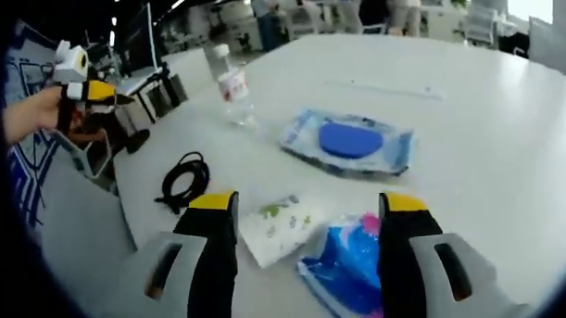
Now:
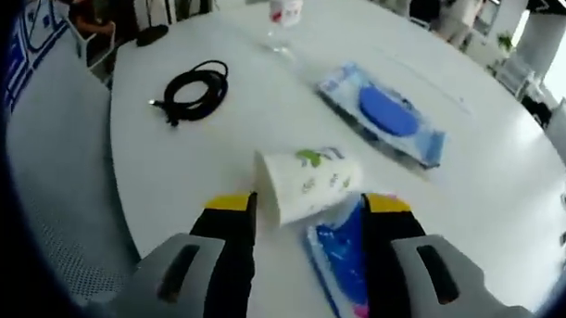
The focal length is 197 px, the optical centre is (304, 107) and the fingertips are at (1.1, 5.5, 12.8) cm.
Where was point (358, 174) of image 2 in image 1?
[320, 208]
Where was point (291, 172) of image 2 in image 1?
[255, 227]
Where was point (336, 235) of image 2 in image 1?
[322, 262]
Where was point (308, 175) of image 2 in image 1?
[269, 225]
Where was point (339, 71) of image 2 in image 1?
[296, 122]
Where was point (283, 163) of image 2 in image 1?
[249, 221]
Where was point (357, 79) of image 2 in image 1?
[313, 122]
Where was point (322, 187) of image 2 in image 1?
[284, 230]
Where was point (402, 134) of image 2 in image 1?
[368, 153]
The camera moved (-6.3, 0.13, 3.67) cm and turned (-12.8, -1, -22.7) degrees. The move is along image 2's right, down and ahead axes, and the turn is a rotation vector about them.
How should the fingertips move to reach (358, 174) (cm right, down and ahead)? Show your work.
In image 1: (320, 208)
Lens distortion: too large to triangulate
Estimated depth ≈ 16.0 cm
Right of the camera ≈ 4.7 cm
Down from the camera ≈ 5.8 cm
From the fingertips = (right, down, depth) − fingertips = (4.7, 5.8, 16.0) − (1.1, 5.5, 12.8) = (3.6, 0.3, 3.2) cm
Would closing now pinch that exact spot? no
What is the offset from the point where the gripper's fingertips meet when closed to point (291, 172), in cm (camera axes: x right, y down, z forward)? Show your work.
In image 1: (255, 227)
Lens distortion: too large to triangulate
Estimated depth ≈ 13.3 cm
Right of the camera ≈ -0.9 cm
Down from the camera ≈ 4.6 cm
From the fingertips = (right, down, depth) − fingertips = (-0.9, 4.6, 13.3) − (1.1, 5.5, 12.8) = (-2.0, -0.9, 0.5) cm
Would closing now pinch that exact spot? maybe
